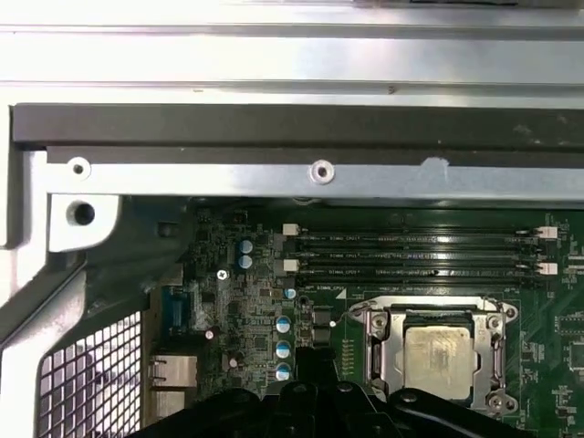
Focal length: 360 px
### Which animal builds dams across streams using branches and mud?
The beaver

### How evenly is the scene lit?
The lighting is uneven, with bright metal at the top and left and a darker area inside the case.

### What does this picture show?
It shows a view down into an open metal computer case with a green circuit board, a processor in its socket and memory slots, with a black gripper at the bottom edge.

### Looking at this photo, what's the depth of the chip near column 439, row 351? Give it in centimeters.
It's about 21.2cm away.

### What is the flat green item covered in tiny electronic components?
It is a computer motherboard.

